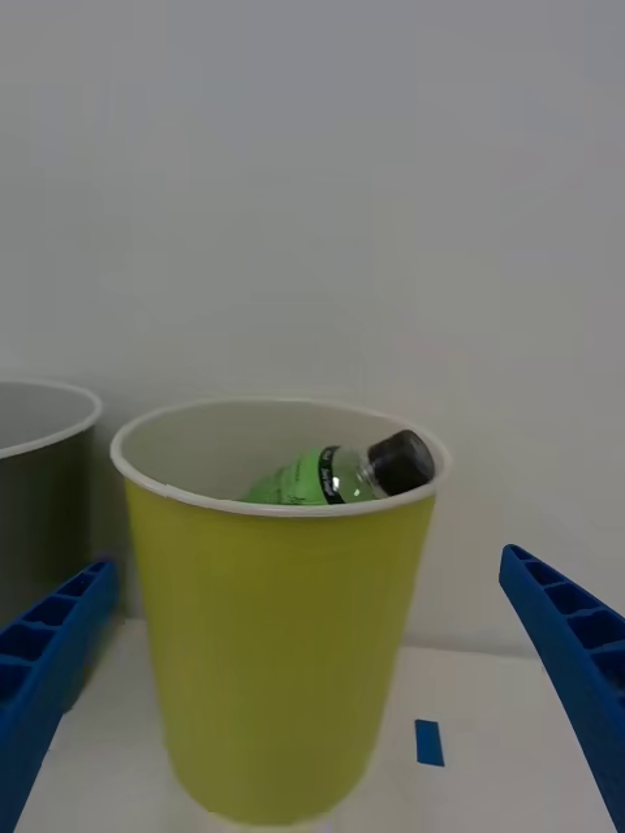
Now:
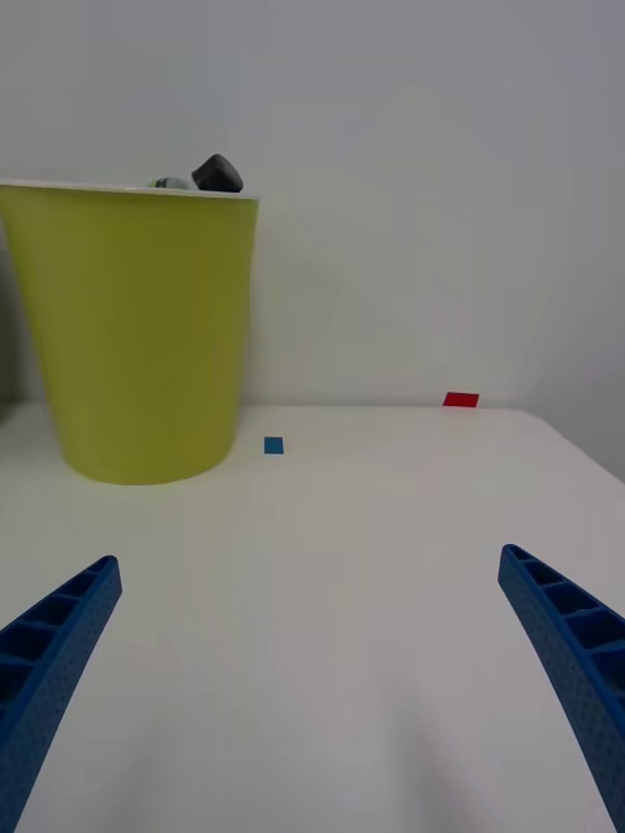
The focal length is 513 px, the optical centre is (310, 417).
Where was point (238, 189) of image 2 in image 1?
[427, 479]
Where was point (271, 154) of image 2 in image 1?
[447, 369]
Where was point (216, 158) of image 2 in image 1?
[404, 440]
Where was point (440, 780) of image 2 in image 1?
out of view
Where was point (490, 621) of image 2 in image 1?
out of view
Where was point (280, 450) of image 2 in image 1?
[439, 758]
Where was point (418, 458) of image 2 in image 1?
out of view
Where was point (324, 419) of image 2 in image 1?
[489, 685]
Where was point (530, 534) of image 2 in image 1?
out of view
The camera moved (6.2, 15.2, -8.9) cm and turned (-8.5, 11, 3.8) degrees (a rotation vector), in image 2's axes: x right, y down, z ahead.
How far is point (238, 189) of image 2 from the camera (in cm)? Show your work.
Same point in image 1: (427, 479)
Lens distortion: small
Corrected for the turn = (427, 479) rotated by (8.5, -11, -3.8) degrees = (327, 397)
Disparity in y = 397 - 189 = 208 px
Pixels from centre = 397 - 417 = -20 px
Depth = (focal length × move down - pixels from centre × move ahead) / disparity = (513 × 15.2 - (-20) × (-8.9)) / 208 = (7797.6 - 178) / 208 = 7619.6 / 208 = 36.6 cm
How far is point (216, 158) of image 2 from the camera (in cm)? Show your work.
Same point in image 1: (404, 440)
Lens distortion: small
Corrected for the turn = (404, 440) rotated by (8.5, -11, -3.8) degrees = (303, 361)
Disparity in y = 361 - 158 = 203 px
Pixels from centre = 361 - 417 = -56 px
Depth = (focal length × move down - pixels from centre × move ahead) / disparity = (513 × 15.2 - (-56) × (-8.9)) / 203 = (7797.6 - 498.4) / 203 = 7299.2 / 203 = 36.0 cm
